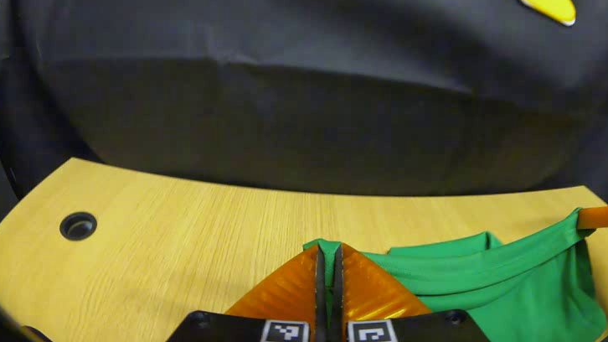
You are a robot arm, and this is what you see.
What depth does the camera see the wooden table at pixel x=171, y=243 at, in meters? 0.238
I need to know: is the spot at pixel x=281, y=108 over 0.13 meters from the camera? Yep
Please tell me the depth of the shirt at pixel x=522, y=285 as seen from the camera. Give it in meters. 0.188
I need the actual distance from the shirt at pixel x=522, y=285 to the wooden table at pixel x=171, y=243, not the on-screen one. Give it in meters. 0.364
